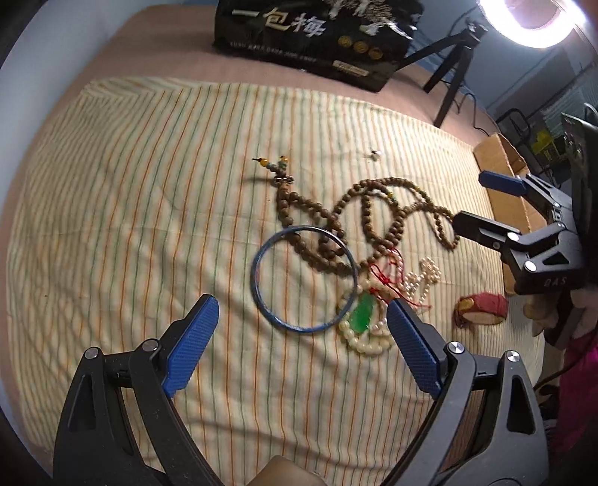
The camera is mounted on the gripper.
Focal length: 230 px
1. Give a pixel on the green pendant, and its distance along the optical axis in centimetres.
[362, 313], 15.6 cm
2. The surface at [255, 403] — depth, in centimetres?
Around 12.0 cm
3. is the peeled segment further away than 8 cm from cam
Not visible
4. Where in the image can you see the black pouch?
[314, 41]
5. Locate the green-and-orange striped cloth and estimate the distance from the camera (centimetres).
[130, 209], 12.8 cm
6. From where this photo was taken, how far away is the surface at [197, 392], in centimetres?
Around 10.8 cm
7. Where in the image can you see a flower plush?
Flower plush not visible
8. Check whether the camera can see a black tripod.
Yep
